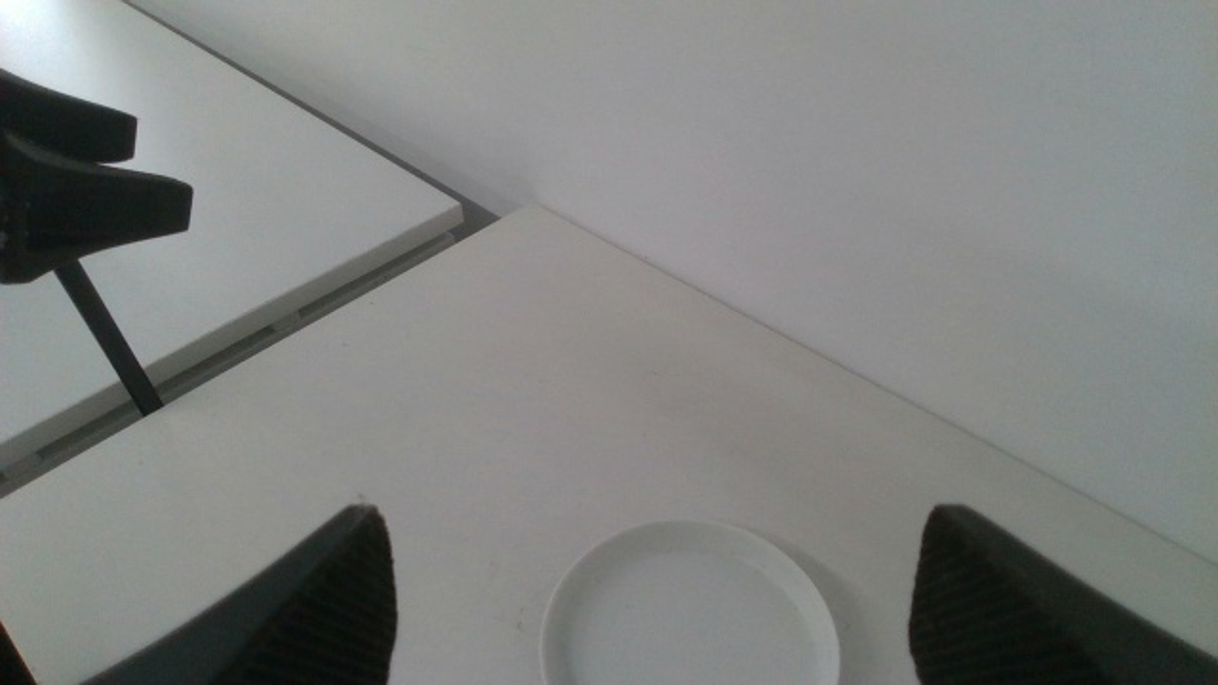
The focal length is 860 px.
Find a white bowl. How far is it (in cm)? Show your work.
Position in the image: (689, 607)
Edges: (550, 603), (825, 603)
Span in pixels = 825 - 550 = 275 px
Real span ~ 17.9 cm
Distance from the camera = focal length * real span / span in pixels = 860 * 17.9 / 275 = 56.0 cm
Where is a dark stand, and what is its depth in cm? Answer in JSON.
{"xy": [111, 339], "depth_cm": 67.7}
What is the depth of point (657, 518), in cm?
63.2
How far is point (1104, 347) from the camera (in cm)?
56.4
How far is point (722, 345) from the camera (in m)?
0.77
